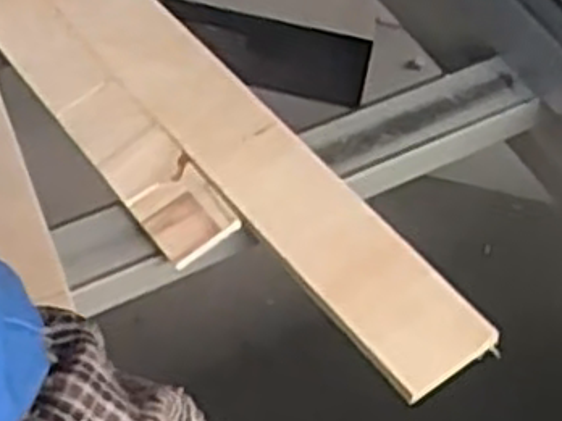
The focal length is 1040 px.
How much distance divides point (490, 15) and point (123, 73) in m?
0.317

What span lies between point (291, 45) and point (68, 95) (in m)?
0.683

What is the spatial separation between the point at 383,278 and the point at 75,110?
0.854ft

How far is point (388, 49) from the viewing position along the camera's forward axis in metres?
1.345

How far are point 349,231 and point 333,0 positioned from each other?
66.1cm

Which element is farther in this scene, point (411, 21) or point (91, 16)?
point (411, 21)

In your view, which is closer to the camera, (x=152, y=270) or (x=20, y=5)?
(x=152, y=270)

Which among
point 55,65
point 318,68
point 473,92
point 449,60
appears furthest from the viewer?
point 318,68

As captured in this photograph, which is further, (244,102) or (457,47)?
(457,47)

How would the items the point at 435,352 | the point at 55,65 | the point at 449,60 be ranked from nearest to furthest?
the point at 435,352 → the point at 55,65 → the point at 449,60

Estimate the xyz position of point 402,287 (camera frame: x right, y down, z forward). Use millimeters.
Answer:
(84, 53, 714)

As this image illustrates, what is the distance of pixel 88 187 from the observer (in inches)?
29.13

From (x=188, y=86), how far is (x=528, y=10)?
0.955 feet

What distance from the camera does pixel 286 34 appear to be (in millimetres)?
1417

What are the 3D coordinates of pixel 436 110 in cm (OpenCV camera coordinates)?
(12.5, -8.1, 84.3)

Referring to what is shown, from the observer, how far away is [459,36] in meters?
0.931

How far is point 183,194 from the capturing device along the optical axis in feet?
2.387

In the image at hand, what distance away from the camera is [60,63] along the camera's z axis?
2.576 ft

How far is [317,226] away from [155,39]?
214mm

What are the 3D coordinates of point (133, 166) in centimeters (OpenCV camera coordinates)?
(-10.6, -3.1, 74.3)

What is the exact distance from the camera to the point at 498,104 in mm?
852

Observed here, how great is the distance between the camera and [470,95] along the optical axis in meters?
0.856

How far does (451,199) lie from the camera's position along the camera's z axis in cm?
146.4
